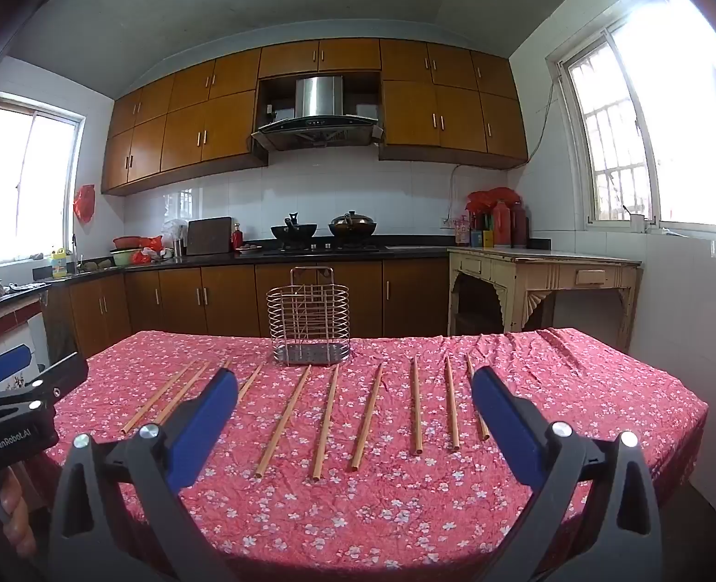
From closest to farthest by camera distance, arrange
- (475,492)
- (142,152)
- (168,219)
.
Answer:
(475,492) < (142,152) < (168,219)

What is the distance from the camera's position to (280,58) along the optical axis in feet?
4.998

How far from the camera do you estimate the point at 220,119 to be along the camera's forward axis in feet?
5.243

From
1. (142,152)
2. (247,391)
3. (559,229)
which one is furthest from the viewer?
(142,152)

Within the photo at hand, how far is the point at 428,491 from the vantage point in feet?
0.694

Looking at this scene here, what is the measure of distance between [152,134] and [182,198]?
0.662 meters

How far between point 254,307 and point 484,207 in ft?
5.769

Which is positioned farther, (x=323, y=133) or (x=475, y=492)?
(x=323, y=133)

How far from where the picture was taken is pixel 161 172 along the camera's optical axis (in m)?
1.653

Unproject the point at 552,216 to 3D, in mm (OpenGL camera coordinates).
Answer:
(1314, 505, -1544)

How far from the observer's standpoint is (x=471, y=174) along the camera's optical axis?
2076mm

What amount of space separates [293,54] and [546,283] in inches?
85.85

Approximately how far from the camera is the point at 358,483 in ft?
0.745

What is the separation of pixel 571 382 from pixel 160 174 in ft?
8.389

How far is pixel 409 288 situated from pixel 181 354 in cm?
133.0

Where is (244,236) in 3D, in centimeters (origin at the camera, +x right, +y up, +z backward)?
(-90.7, 43.5, -211.8)

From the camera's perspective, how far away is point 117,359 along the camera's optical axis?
0.432 m

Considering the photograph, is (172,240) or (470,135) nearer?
(470,135)

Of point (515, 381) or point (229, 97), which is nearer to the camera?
point (515, 381)

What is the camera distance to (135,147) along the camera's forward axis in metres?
1.592

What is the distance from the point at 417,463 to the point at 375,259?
1.403m

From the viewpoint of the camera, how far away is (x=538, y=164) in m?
1.595

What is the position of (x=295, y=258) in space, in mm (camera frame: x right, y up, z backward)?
(-357, 189, -1595)
